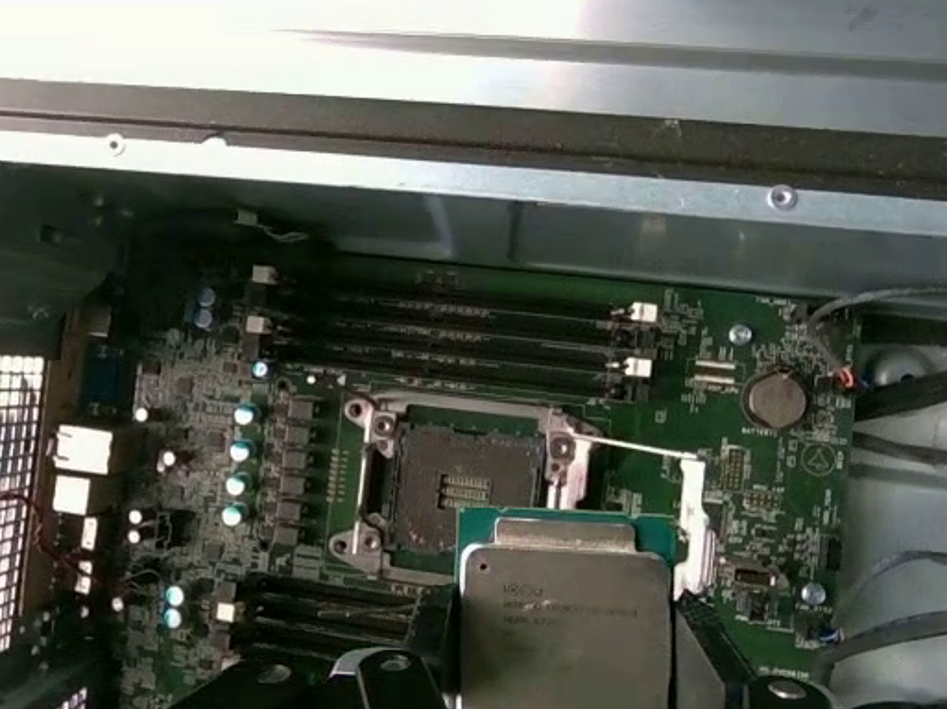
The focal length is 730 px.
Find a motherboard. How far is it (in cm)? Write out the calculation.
Position in the image: (333, 403)
Edge pixels: (129, 489), (848, 442)
Size in pixels = sqrt((848 - 129)**2 + (489 - 442)**2) = 721 px
Real size ~ 29.4 cm
Distance from the camera = focal length * real size / size in pixels = 730 * 29.4 / 721 = 29.8 cm
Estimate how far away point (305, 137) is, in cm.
15.7
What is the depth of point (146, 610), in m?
0.315
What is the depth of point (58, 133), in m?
0.165
